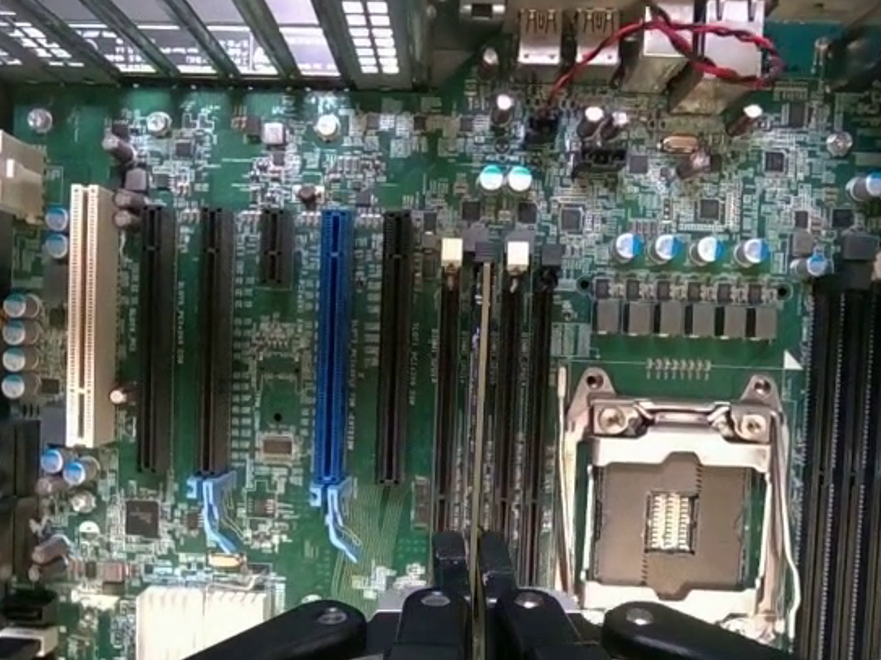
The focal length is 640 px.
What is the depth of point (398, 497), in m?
0.219
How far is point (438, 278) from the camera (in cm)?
21.5
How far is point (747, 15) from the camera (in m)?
0.181
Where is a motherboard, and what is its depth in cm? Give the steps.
Pixel: (326, 330)
Edges: (11, 400), (818, 333)
Span in the image = sqrt((818 - 11)**2 + (400 - 333)**2) = 810 px
Real span ~ 27.8 cm
Distance = focal length * real span / span in the image = 640 * 27.8 / 810 = 22.0 cm
